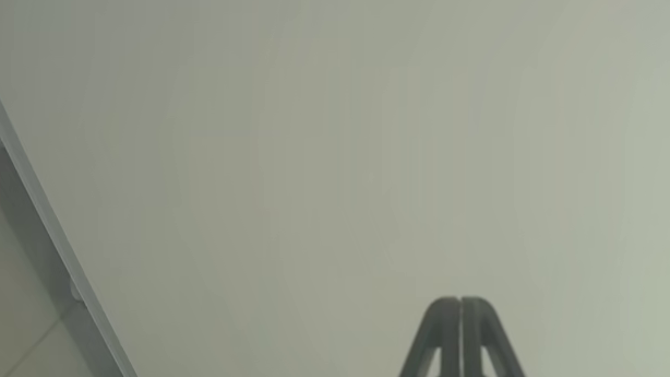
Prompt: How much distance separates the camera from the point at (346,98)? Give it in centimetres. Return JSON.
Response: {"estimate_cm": 67.0}

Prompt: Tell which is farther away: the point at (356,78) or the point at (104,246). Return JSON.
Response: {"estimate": "point at (104,246)"}

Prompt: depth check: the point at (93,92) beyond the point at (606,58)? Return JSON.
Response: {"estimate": true}

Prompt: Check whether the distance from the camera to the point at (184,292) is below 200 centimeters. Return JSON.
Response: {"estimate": true}

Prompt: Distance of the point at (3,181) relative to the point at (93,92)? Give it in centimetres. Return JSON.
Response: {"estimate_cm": 22.8}

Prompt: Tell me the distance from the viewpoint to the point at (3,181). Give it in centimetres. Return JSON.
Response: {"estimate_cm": 83.2}

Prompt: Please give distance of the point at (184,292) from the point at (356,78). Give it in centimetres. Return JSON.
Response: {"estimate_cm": 39.2}

